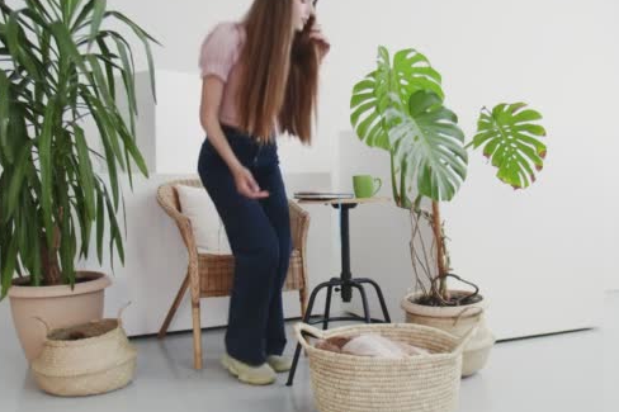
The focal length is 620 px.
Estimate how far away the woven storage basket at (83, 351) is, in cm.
192.6
